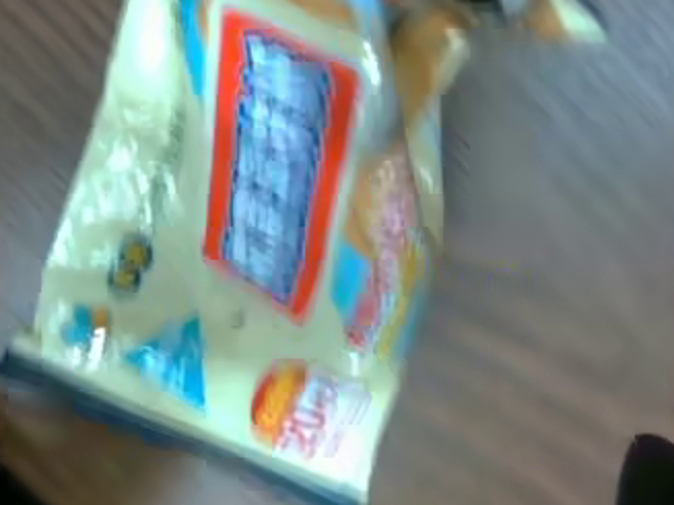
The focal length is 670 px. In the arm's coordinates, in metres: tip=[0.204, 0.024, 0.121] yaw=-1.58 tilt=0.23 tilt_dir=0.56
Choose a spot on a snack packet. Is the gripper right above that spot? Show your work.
Snack packet: pixel (273, 196)
Spot straight below the gripper: (316, 268)
Gap right in the image ≈ -0.012 m
Gap up in the image ≈ 0.019 m
Image right, in the arm's axes = (cos(yaw), sin(yaw)) = (cos(-1.58), sin(-1.58)) = (-0.009, -1.000)
Image up, in the arm's axes = (-sin(yaw), cos(yaw)) = (1.000, -0.009)
Move = gap right × image right + gap up × image up = -0.012 × (-0.009, -1.000) + 0.019 × (1.000, -0.009) = (0.019, 0.012) m
Goal = tip + move = (0.204, 0.024) + (0.019, 0.012) = (0.223, 0.036) m
Length of the move = √(0.019² + 0.012²) = 0.022 m
Lined up (within 0.02 m)? 0.022 ≥ 0.02, so no
